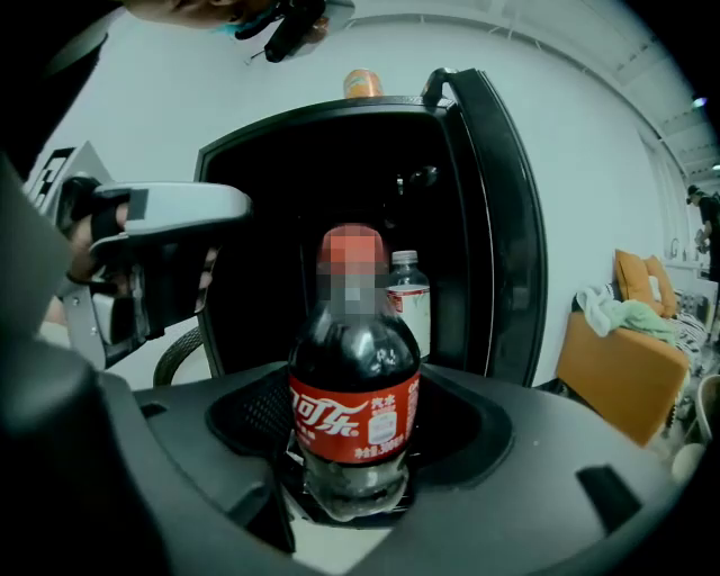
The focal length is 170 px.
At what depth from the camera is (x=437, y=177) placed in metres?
0.180

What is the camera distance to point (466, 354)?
0.533 feet

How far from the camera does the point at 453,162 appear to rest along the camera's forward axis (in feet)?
0.478

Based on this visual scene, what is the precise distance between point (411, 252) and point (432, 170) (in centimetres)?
11.9

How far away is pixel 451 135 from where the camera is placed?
0.137 m

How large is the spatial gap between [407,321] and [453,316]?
0.073 meters

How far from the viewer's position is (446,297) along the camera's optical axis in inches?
8.12

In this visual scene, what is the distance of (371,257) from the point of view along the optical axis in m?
0.069

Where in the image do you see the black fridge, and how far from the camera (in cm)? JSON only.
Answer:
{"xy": [315, 224], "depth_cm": 46.8}

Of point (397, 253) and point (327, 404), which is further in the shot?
point (397, 253)

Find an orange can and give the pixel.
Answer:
(363, 82)

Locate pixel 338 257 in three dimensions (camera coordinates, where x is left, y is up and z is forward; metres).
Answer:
(0.008, 0.011, 0.069)

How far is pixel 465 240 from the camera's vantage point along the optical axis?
15.4 cm

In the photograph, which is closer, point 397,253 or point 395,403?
point 395,403

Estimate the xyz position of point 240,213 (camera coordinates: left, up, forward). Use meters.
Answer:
(0.070, 0.042, 0.086)

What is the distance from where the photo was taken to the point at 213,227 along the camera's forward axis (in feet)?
0.244

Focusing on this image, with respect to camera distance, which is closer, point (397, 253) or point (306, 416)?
point (306, 416)

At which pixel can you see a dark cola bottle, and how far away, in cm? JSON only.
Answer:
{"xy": [353, 383], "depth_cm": 5.3}

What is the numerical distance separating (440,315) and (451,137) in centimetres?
22.3
